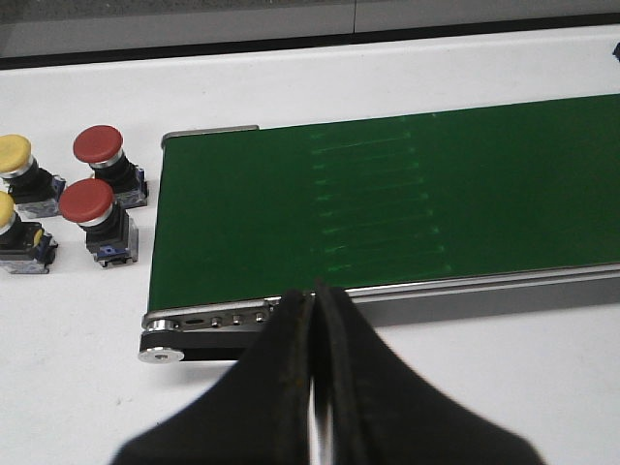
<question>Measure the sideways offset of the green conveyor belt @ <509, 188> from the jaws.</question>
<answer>Seen from the wrist camera, the green conveyor belt @ <509, 188> is offset from the fingertips by 148 millimetres to the right.</answer>
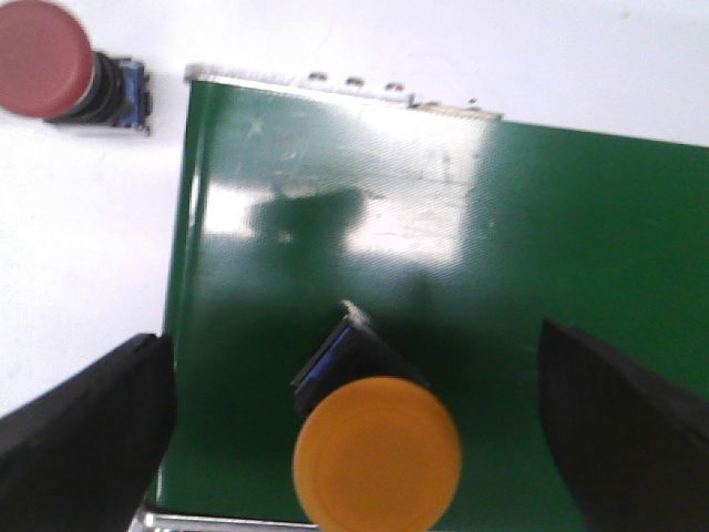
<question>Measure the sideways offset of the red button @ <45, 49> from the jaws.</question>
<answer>Seen from the wrist camera, the red button @ <45, 49> is offset from the fingertips by 99 millimetres to the left.</answer>
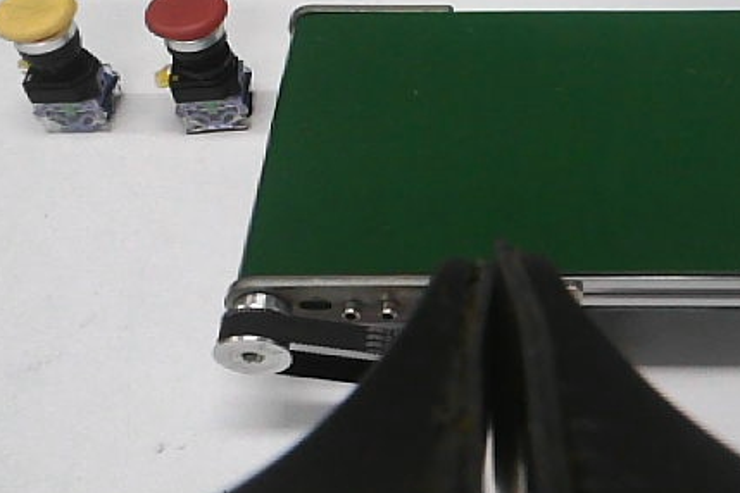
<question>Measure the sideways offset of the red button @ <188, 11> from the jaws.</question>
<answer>Seen from the wrist camera, the red button @ <188, 11> is offset from the fingertips by 138 millimetres to the left.</answer>
